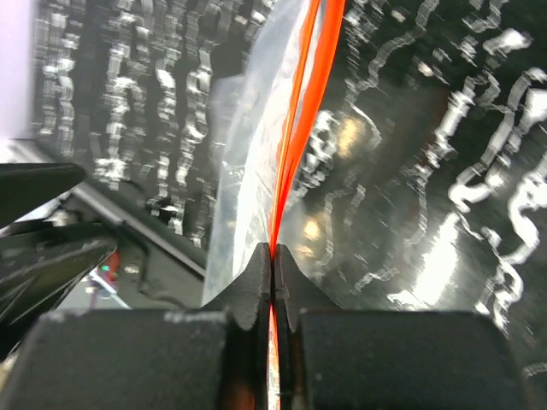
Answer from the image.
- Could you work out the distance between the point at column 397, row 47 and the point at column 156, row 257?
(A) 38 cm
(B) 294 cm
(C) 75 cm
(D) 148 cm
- (A)
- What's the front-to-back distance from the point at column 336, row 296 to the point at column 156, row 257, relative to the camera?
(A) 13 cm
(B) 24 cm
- (A)
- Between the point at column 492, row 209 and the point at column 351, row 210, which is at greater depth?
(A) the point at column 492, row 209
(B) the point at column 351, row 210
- (B)
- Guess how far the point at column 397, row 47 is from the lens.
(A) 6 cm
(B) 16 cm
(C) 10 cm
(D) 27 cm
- (D)
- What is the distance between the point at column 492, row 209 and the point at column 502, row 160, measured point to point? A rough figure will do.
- 4 cm.
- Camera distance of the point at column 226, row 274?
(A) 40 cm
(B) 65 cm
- (A)
